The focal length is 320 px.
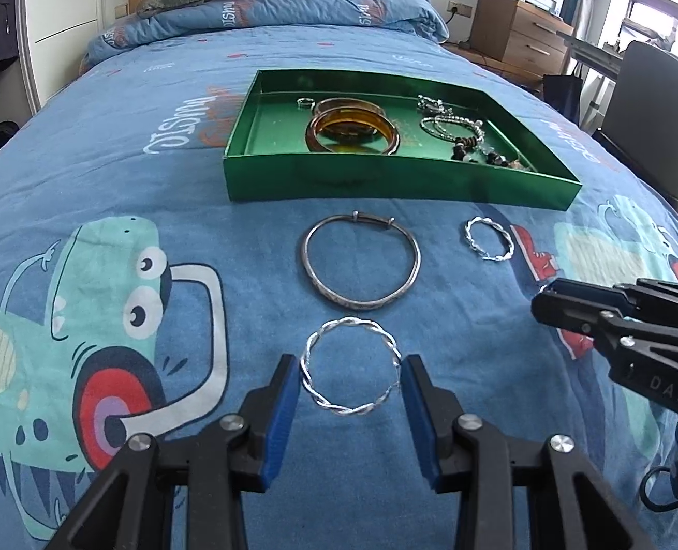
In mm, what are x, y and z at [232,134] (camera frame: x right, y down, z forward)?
(-76, -99, 200)

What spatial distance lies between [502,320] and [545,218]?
0.126m

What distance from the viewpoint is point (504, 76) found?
137.0cm

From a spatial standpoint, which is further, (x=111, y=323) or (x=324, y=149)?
(x=324, y=149)

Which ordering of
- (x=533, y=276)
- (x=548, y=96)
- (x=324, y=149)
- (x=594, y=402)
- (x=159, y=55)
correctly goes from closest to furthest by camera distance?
(x=594, y=402)
(x=533, y=276)
(x=324, y=149)
(x=159, y=55)
(x=548, y=96)

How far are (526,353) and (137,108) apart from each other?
509 mm

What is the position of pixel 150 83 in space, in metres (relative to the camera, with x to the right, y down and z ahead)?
(-0.336, -0.337, 0.413)

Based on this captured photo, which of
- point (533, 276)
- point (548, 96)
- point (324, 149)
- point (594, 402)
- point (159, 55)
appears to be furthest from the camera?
point (548, 96)

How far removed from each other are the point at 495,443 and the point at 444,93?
418 mm

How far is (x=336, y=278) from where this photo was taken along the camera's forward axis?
178 mm

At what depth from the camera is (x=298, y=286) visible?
0.175m

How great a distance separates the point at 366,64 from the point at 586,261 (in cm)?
51.9

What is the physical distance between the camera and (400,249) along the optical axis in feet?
0.635

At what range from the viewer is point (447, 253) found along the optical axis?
7.59 inches

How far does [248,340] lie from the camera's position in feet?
0.503

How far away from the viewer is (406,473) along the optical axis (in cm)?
11.8

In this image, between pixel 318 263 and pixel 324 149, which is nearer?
pixel 318 263

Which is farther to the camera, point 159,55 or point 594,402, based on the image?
point 159,55

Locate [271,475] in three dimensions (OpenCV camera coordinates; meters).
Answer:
(-0.018, 0.052, 0.070)

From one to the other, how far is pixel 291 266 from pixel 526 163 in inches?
11.07

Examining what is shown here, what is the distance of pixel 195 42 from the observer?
72.0 cm

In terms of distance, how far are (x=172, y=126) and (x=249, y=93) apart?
0.317 ft

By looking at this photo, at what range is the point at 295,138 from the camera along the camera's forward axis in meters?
0.265
